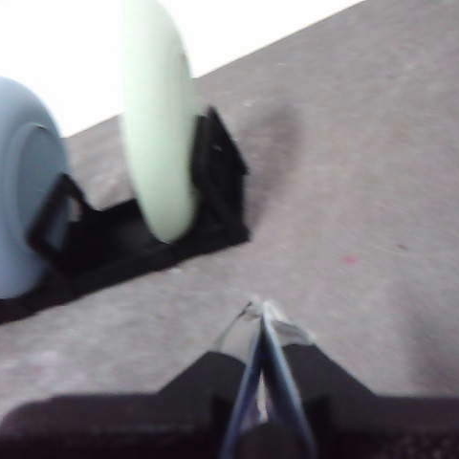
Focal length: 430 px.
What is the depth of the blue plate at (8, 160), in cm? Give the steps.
Actual span ~ 18.5 cm
Opposite edges: (8, 79), (8, 297)
Span in the image = 297 - 79 = 218 px
Distance from the camera = focal length * actual span / span in the image = 430 * 18.5 / 218 = 36.5 cm
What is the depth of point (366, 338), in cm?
26.0
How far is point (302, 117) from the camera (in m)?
0.486
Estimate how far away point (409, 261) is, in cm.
28.6
